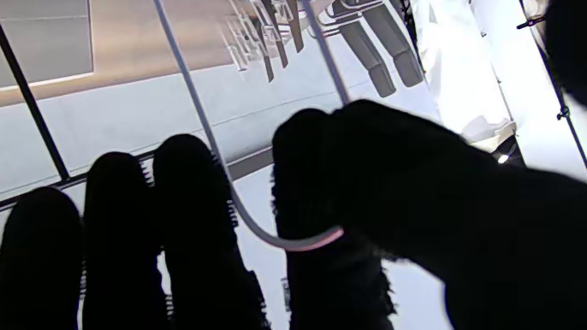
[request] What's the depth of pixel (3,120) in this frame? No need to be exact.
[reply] Pixel (3,120) sits about 46 centimetres away.
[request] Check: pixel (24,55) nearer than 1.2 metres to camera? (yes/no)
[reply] yes
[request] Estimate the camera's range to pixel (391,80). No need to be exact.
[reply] It's roughly 121 centimetres from the lens.
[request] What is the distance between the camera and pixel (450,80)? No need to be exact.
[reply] Close to 448 centimetres.
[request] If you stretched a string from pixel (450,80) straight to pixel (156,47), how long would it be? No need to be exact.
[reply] Estimated: 421 centimetres.
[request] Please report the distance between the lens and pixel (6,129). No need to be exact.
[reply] Looks like 46 centimetres.
